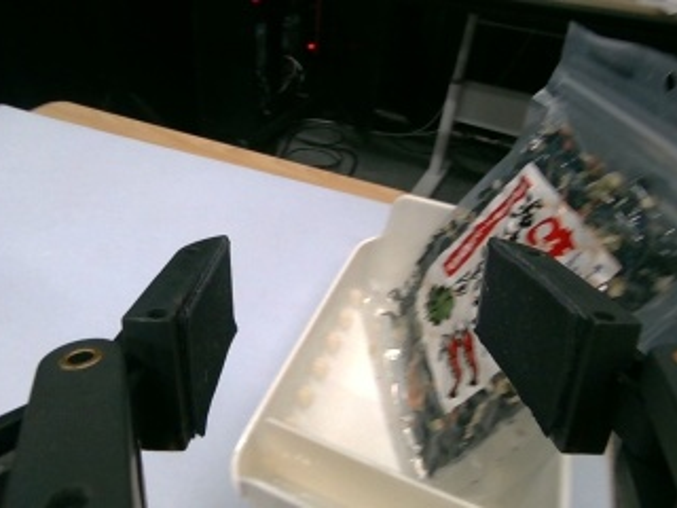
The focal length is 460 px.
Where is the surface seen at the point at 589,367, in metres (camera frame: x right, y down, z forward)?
(0.038, 0.017, 0.072)

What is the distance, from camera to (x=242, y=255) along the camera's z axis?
0.424 m

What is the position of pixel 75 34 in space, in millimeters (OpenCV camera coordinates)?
(-784, -652, 1320)

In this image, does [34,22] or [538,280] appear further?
[34,22]

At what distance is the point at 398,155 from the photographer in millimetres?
1888

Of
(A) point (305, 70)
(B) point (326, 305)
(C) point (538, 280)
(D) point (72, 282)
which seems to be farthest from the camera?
(A) point (305, 70)

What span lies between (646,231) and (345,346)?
8.40 inches

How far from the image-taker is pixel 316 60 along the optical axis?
1.959 m

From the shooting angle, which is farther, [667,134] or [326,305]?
[326,305]

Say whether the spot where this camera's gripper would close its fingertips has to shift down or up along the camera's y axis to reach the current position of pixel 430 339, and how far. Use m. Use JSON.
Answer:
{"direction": "down", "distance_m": 0.048}

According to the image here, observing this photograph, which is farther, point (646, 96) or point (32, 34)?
point (32, 34)

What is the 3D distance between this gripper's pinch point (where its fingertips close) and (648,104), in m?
0.183

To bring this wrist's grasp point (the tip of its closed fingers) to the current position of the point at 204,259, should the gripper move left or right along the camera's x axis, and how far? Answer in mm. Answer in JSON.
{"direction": "left", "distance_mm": 29}

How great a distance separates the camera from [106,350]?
6.6cm

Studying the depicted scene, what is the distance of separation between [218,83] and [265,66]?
225 millimetres

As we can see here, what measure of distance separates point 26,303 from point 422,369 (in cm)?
31.6

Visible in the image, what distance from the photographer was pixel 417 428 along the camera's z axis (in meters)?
0.278

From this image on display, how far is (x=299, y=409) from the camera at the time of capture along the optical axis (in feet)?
0.985

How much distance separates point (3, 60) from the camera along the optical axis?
1.170m

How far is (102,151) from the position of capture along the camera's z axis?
0.547m

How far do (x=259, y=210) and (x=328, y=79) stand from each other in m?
1.664

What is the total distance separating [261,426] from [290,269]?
0.184 metres

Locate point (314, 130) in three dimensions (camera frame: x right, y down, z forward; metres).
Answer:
(-0.109, -0.539, 2.001)

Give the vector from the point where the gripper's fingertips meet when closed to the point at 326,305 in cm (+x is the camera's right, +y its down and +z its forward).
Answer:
(-1.2, 3.0, 20.7)

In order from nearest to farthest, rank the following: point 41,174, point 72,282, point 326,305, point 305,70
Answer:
point 326,305 → point 72,282 → point 41,174 → point 305,70

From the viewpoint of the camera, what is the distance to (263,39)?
1704 millimetres

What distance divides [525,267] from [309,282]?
1.055ft
